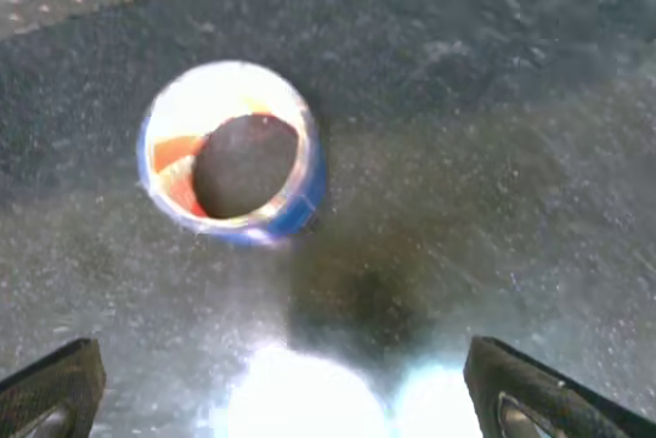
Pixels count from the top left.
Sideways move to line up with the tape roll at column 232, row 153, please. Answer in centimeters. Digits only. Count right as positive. -3.6
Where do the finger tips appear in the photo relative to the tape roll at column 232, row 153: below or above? below
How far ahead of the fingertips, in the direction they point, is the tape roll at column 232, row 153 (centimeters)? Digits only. 16.4
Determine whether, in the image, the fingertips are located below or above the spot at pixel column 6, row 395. above
